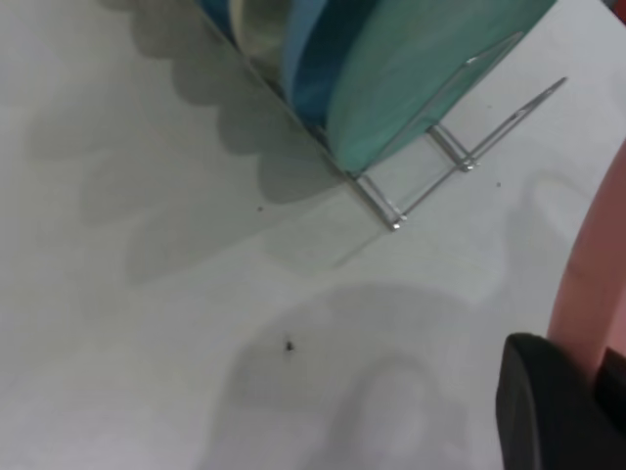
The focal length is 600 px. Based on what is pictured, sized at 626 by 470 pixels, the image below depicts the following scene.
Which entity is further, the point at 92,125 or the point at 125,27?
the point at 125,27

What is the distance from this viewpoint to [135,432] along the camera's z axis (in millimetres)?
257

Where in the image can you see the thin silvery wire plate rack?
(429, 158)

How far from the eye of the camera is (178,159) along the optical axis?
0.32 m

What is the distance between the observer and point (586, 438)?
87 millimetres

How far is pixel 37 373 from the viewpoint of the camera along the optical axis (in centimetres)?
25.1

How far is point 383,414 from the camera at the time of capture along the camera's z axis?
1.011ft

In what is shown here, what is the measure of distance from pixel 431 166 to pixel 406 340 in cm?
12.8

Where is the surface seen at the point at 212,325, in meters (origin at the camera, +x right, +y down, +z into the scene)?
(-0.052, 0.040, 0.290)

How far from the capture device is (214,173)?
32.7 centimetres

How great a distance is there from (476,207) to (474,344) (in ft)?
0.32

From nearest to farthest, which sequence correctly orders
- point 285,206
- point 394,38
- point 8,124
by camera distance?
point 394,38
point 8,124
point 285,206

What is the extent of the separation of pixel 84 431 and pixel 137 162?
0.442 ft

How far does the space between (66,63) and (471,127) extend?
269mm

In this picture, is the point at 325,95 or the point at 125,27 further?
the point at 125,27

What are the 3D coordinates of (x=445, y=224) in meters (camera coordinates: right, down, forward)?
(0.080, -0.011, 0.383)

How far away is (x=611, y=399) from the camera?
0.330 feet

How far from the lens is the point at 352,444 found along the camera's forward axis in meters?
0.29
